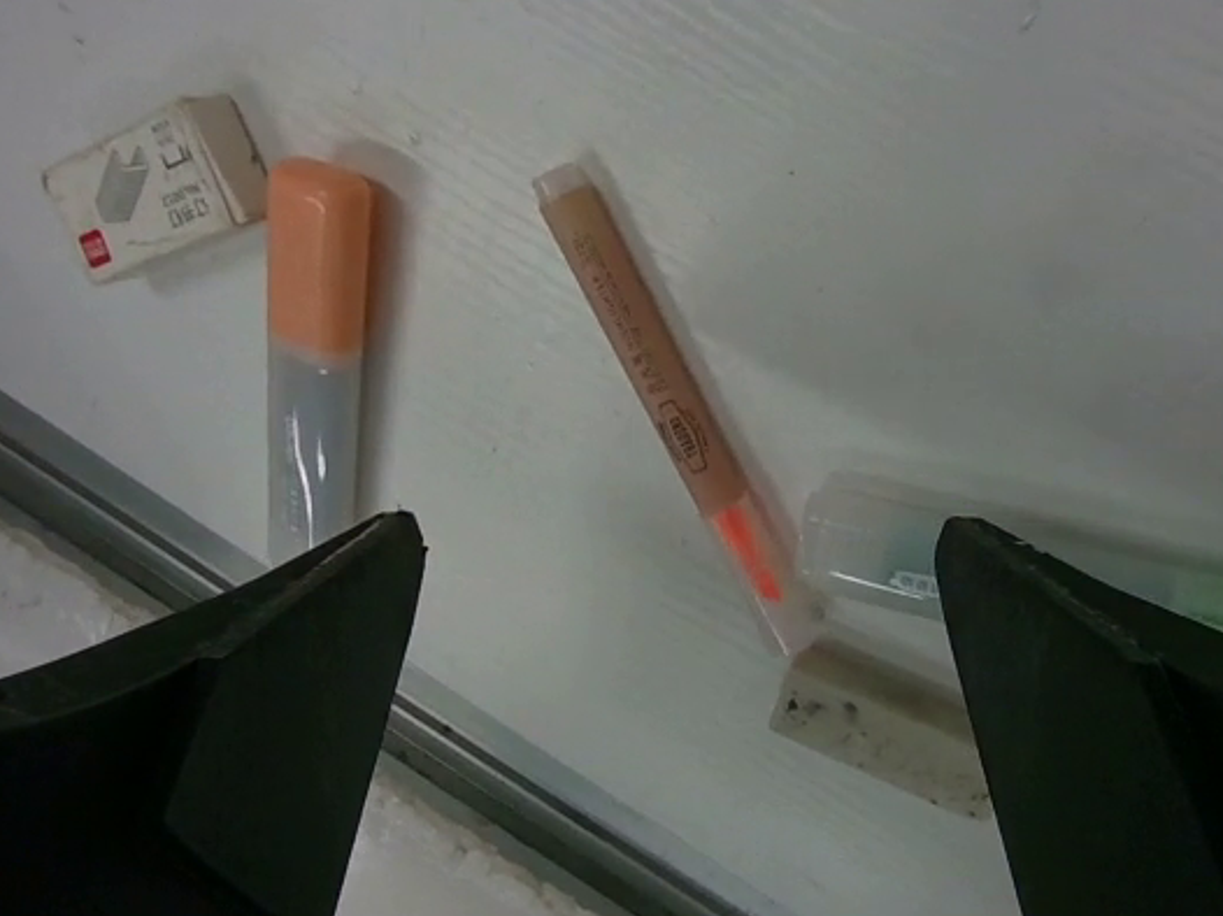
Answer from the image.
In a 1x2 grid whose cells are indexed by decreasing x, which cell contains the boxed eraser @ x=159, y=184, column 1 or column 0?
column 1
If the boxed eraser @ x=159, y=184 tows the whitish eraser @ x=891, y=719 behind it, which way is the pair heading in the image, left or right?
left
